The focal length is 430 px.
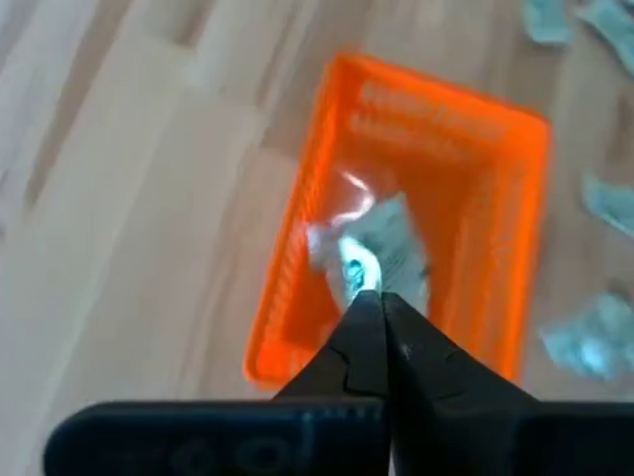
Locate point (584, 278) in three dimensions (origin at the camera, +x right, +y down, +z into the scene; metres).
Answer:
(0.166, 0.025, 0.253)

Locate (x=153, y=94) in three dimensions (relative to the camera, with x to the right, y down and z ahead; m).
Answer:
(-0.091, -0.081, 0.247)

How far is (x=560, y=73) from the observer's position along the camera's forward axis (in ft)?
0.93

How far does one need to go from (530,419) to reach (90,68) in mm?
278

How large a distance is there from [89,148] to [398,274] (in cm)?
17.9

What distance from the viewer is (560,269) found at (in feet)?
0.83

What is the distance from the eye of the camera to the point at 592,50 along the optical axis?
11.38 inches

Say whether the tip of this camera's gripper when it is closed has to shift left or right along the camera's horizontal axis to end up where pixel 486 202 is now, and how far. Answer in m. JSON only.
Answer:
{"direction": "right", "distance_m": 0.079}

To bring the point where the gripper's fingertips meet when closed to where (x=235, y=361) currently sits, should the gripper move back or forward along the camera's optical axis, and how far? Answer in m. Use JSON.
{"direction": "forward", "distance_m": 0.115}

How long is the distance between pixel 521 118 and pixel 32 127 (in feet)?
0.83

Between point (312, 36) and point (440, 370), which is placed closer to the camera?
point (440, 370)

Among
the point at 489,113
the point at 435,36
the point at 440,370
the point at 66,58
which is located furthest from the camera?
the point at 435,36

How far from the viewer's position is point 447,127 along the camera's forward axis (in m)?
0.23

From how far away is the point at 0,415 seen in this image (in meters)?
0.21

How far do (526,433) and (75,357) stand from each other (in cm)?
22.9

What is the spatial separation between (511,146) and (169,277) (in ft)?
0.63

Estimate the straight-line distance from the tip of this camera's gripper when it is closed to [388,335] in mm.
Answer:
26

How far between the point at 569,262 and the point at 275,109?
0.664 ft

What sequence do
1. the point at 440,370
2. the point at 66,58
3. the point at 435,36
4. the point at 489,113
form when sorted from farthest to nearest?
1. the point at 435,36
2. the point at 66,58
3. the point at 489,113
4. the point at 440,370

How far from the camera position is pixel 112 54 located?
0.817 feet

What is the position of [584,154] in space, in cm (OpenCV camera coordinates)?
(17.7, -5.6, 27.1)

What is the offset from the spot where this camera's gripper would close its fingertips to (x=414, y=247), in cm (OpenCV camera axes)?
(3.7, -1.5, 12.6)

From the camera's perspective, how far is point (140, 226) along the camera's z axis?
232 millimetres

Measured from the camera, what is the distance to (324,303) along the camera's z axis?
0.759 ft

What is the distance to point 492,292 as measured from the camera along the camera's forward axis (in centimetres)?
21.0

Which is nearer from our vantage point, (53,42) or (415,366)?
(415,366)
